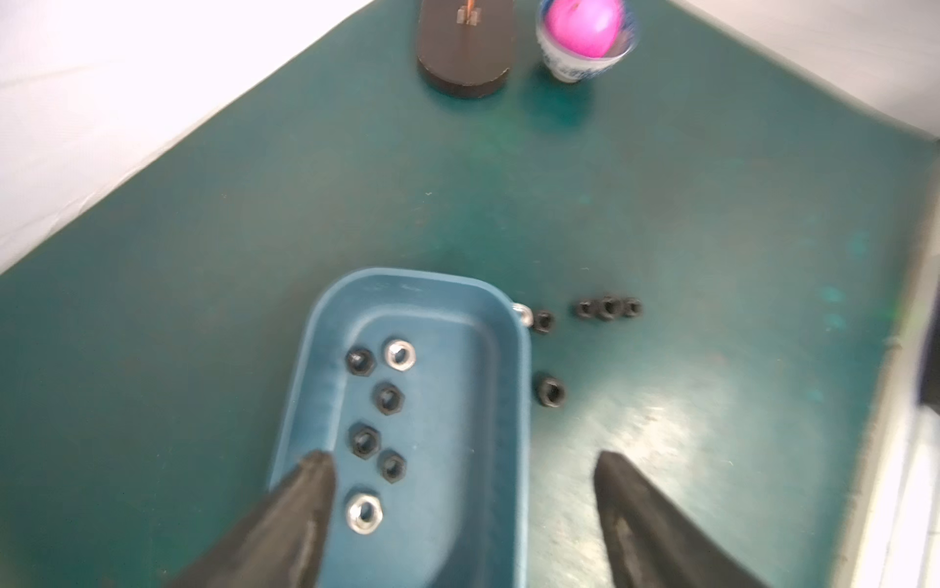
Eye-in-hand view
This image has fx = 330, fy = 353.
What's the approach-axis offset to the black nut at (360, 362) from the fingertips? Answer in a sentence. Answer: In the gripper's forward direction, the gap from the tips to the black nut at (360, 362) measures 16.7 cm.
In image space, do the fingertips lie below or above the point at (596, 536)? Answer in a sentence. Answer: The fingertips appear above the point at (596, 536) in the 2D image.
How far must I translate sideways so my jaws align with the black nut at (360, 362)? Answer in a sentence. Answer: Compared with the fingertips, the black nut at (360, 362) sits off to the side by 9.1 cm left.
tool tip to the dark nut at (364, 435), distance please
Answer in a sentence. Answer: The gap between the jaw tips and the dark nut at (364, 435) is about 20.4 cm.
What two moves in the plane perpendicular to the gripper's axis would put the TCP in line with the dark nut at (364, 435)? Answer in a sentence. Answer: The alignment correction needed for the dark nut at (364, 435) in the end effector's frame is 8.3 cm left and 13.7 cm down.
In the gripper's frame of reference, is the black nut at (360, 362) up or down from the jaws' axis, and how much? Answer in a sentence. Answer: For the arm to point straight at the black nut at (360, 362), its up/down shift in gripper coordinates is 9.9 cm down.
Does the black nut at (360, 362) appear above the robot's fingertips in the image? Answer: Yes.
